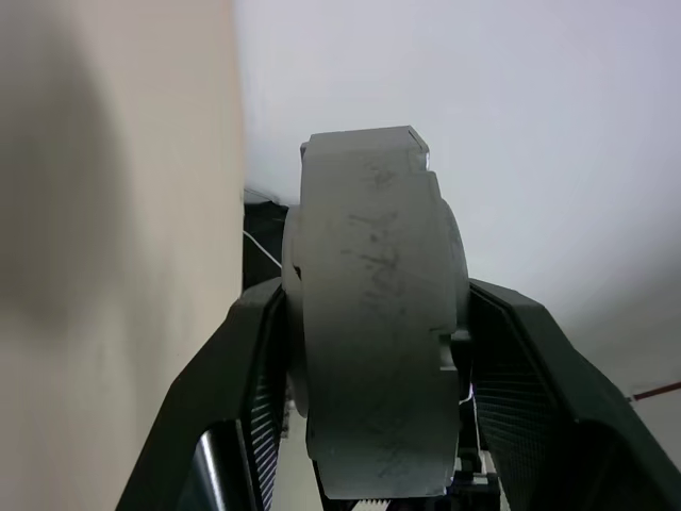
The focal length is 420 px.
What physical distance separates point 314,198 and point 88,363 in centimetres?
12.3

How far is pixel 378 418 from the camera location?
7.8 cm

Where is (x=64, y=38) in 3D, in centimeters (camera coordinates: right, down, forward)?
(-9.9, -8.0, 14.6)

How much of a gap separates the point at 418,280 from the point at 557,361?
26 millimetres

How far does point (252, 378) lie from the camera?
0.215ft

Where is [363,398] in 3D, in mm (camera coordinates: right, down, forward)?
(4, 25, 77)

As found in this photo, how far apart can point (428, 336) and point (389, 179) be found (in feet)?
0.116

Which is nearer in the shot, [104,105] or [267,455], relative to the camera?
[267,455]

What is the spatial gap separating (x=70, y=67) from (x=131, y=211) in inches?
2.89

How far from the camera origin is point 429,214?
85 millimetres

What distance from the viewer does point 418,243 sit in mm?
81

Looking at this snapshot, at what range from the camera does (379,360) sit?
75 mm

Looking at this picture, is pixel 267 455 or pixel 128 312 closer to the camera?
pixel 267 455

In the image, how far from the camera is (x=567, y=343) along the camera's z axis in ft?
0.220

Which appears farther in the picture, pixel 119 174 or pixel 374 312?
pixel 119 174

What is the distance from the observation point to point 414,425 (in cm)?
7.9

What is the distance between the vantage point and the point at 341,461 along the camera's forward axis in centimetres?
8.4

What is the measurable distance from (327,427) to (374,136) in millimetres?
71

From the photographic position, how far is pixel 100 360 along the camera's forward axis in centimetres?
16.6

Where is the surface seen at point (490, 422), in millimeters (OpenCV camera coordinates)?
(30, 32, 84)

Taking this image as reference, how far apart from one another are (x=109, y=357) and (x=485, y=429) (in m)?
0.154
